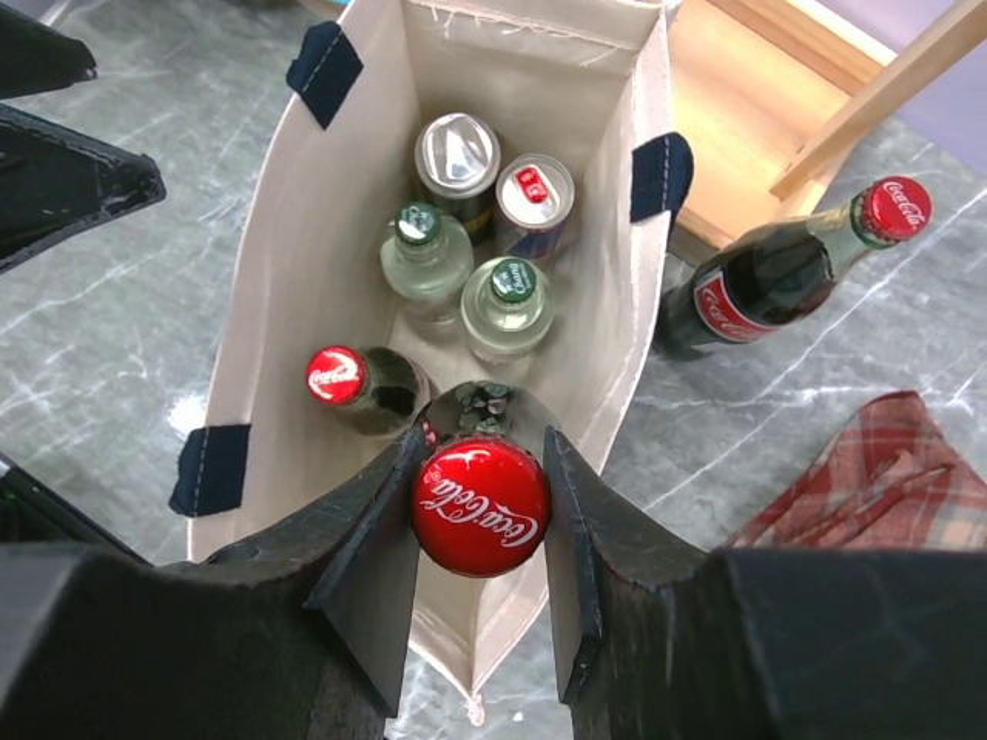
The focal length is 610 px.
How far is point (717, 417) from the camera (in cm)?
52.3
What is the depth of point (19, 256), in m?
0.166
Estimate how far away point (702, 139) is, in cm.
54.5
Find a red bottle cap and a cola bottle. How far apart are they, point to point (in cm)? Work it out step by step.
Red bottle cap: pixel (896, 208), depth ≈ 24.8 cm
Cola bottle: pixel (782, 269), depth ≈ 32.1 cm
Difference across the image ≈ 2.0 cm
Depth difference = 32.1 - 24.8 = 7.3 cm
Distance = √(difference across the image² + depth difference²) = √(2.0² + 7.3²) = 7.6 cm
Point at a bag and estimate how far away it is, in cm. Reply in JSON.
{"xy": [566, 76], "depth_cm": 33.7}
